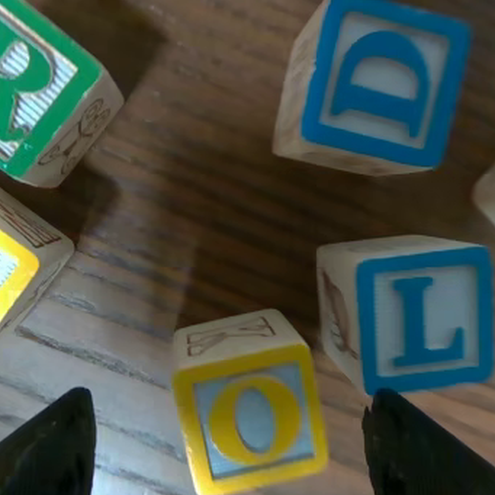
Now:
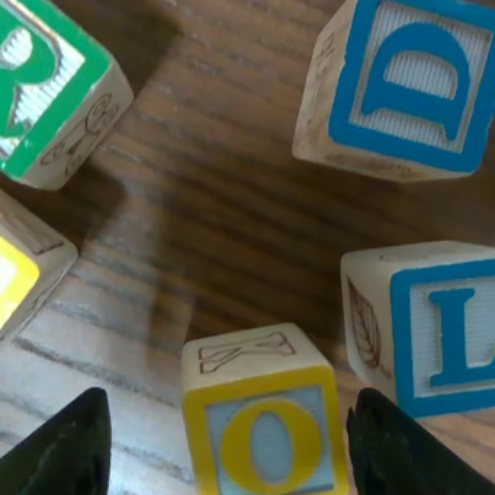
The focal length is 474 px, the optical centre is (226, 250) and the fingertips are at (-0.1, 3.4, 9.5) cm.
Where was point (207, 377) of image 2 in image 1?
[194, 359]
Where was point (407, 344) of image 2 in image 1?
[371, 328]
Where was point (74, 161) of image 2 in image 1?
[70, 162]
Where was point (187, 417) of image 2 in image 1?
[177, 395]
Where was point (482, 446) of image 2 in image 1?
[457, 422]
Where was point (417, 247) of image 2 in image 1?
[384, 240]
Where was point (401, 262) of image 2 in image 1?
[367, 252]
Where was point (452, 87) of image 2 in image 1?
[413, 90]
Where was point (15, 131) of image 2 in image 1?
[15, 135]
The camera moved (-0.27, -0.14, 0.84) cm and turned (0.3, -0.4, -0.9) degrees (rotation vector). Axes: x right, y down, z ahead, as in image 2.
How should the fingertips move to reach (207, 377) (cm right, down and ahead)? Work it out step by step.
Same point in image 1: (194, 359)
Lens distortion: small
Without the rotation = (194, 359) rotated by (-0.3, 0.4, 0.9) degrees = (196, 361)
Disparity in y = 361 - 377 = -16 px
Pixels from centre = 361 - 250 = 111 px
Depth = (focal length × move down - pixels from centre × move ahead) / disparity = (474 × (-0.14) - 111 × 0.84) / (-16) = (-66.36 - 93.24) / (-16) = -159.6 / (-16) = 10.0 cm
Right of the camera = (x - centre x) × depth / focal length = (207 - 226) × 10.0 / 474 = -0.4 cm
Down from the camera = (y - centre y) × depth / focal length = (377 - 250) × 10.0 / 474 = 2.7 cm
Offset = (right, down, depth) - fingertips = (-0.4, 2.7, 10.0) - (-0.1, 3.4, 9.5) = (-0.3, -0.7, 0.5) cm
If I closed now, would that point be between the fingertips? maybe
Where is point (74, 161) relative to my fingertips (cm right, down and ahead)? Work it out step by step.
Same point in image 1: (70, 162)
Lens distortion: small
Without the rotation = (70, 162) rotated by (-0.3, 0.4, 0.9) degrees = (75, 162)
Disparity in x = 75 - 74 = 1 px, too small to triangulate
Estimated depth ≈ 10.3 cm
Right of the camera = (x - centre x) × depth / focal length = (74 - 226) × 10.3 / 474 = -3.3 cm
Down from the camera = (y - centre y) × depth / focal length = (161 - 250) × 10.3 / 474 = -1.9 cm
Offset = (right, down, depth) - fingertips = (-3.3, -1.9, 10.3) - (-0.1, 3.4, 9.5) = (-3.2, -5.3, 0.8) cm
If I closed now, would that point be between the fingertips? no
